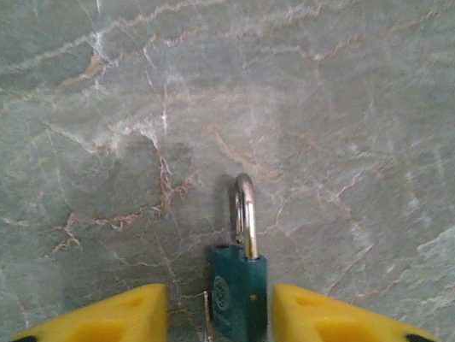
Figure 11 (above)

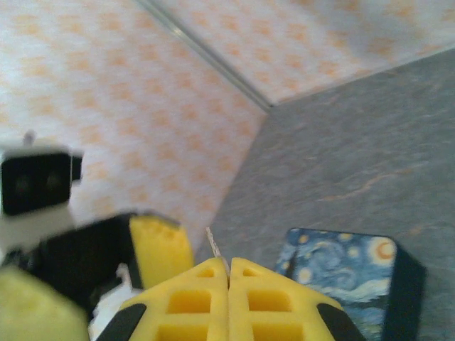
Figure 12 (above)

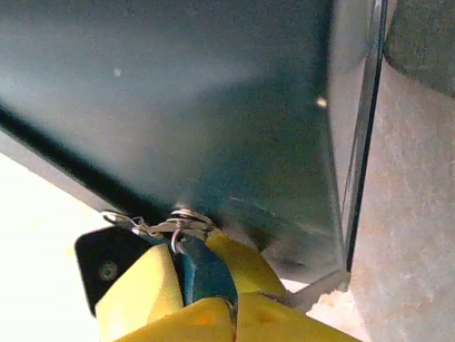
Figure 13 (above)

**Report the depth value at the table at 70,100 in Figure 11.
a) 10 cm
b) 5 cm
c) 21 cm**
a

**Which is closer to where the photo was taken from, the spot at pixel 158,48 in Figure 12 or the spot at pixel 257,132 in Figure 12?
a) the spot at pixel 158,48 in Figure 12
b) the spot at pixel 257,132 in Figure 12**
a

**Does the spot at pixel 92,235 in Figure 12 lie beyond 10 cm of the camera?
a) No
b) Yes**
b

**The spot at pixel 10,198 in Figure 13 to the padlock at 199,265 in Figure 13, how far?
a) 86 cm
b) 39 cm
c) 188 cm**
a

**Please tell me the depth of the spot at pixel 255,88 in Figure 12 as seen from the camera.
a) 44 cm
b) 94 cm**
b

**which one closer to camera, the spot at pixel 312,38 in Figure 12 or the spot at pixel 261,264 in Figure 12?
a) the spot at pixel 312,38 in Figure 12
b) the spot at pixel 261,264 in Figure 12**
b

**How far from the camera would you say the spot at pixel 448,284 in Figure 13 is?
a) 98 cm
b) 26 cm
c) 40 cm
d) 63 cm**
b

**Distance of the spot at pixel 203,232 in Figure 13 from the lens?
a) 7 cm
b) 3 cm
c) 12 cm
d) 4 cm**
c

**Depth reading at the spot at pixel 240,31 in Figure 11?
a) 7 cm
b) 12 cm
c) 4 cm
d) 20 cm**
b

